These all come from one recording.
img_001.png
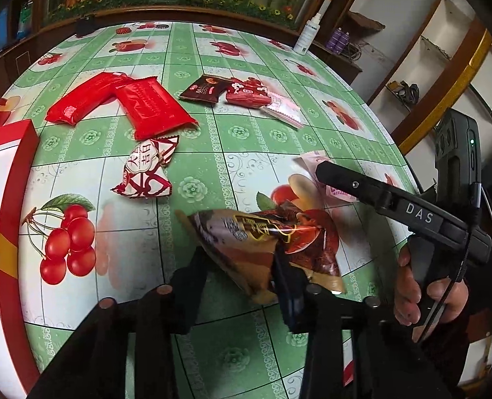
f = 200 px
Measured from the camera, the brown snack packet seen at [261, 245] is 0.106 m away.
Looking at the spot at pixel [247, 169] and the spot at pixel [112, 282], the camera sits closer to the spot at pixel [112, 282].
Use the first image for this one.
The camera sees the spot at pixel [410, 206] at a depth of 0.093 m.
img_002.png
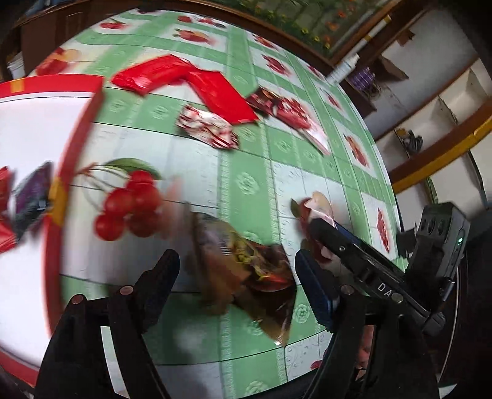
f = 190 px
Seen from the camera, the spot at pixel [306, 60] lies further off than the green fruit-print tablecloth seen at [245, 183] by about 0.844 m.
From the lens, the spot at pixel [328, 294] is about 0.070 m away.
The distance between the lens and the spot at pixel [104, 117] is 0.137 m.
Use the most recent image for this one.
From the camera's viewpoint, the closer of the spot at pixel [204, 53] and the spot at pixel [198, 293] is the spot at pixel [198, 293].
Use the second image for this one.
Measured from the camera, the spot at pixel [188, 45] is 0.249 m away.
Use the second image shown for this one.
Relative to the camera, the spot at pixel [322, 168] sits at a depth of 0.252 m.
